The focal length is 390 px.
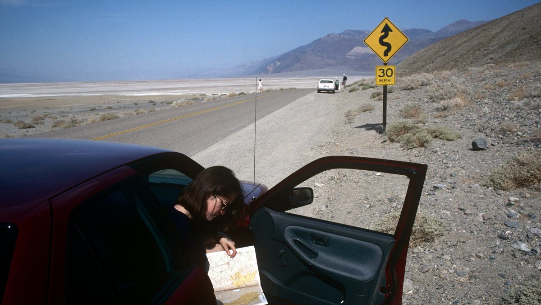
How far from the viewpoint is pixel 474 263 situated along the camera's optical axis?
3873mm

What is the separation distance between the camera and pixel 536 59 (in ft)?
122

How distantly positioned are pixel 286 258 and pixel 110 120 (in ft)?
68.0

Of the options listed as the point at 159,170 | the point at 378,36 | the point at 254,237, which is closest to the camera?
the point at 159,170

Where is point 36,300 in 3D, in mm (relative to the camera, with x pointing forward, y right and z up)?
(1170, -693, -437)

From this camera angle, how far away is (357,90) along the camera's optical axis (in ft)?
125

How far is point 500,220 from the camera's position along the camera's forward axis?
463 centimetres

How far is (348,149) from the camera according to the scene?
10023 millimetres

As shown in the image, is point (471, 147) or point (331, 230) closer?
point (331, 230)

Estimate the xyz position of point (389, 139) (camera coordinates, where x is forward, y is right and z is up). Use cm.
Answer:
(1021, 307, 33)

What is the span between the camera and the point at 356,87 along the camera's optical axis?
42719 mm

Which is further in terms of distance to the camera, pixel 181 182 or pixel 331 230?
pixel 181 182

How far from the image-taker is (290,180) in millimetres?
2848

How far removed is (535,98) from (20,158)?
551 inches

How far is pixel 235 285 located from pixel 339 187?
4.36 meters

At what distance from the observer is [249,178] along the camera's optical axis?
8.18m

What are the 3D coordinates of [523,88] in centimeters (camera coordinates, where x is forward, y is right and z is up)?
(1458, 935, 237)

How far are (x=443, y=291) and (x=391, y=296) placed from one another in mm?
1665

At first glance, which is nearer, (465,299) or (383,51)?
(465,299)

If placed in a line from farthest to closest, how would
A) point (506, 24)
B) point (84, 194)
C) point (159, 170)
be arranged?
point (506, 24) → point (159, 170) → point (84, 194)

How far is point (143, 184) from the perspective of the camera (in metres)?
1.89

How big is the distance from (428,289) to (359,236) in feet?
5.19

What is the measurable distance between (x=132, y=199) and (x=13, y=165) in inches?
20.6
